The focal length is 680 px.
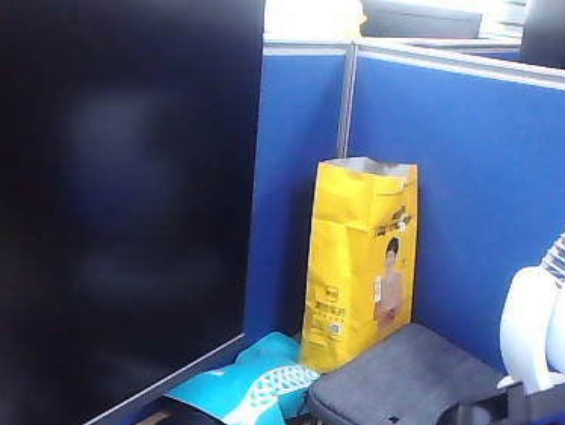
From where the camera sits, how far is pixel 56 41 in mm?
439

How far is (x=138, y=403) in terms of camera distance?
59.5 centimetres

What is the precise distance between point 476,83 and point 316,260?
0.307m

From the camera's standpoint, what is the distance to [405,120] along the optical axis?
946 mm

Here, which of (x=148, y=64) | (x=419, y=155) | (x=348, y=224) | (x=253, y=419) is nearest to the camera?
(x=148, y=64)

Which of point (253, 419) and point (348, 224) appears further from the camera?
point (348, 224)

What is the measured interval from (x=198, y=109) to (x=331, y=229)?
13.69 inches

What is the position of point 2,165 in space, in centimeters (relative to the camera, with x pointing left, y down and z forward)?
(16.2, -2.6, 42.9)

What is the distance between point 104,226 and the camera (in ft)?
1.673

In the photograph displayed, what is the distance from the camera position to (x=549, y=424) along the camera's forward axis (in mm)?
338

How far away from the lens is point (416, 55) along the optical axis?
36.45 inches

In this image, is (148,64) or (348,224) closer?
(148,64)

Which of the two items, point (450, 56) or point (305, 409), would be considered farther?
point (450, 56)

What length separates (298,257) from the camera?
0.984 m

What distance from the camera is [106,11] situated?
1.522ft

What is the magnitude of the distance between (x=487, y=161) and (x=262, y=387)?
15.98 inches

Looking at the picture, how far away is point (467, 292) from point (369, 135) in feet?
0.871

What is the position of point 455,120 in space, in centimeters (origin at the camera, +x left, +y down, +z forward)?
(-22.8, -12.3, 89.7)

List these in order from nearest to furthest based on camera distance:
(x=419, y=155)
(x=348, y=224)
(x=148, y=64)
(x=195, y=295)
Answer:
(x=148, y=64), (x=195, y=295), (x=348, y=224), (x=419, y=155)

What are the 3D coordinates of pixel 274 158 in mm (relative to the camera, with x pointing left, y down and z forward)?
(10, -69, 880)

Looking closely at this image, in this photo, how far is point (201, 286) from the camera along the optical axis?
62.6cm

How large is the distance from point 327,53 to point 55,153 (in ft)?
1.760

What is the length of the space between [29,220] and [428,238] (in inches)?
24.14
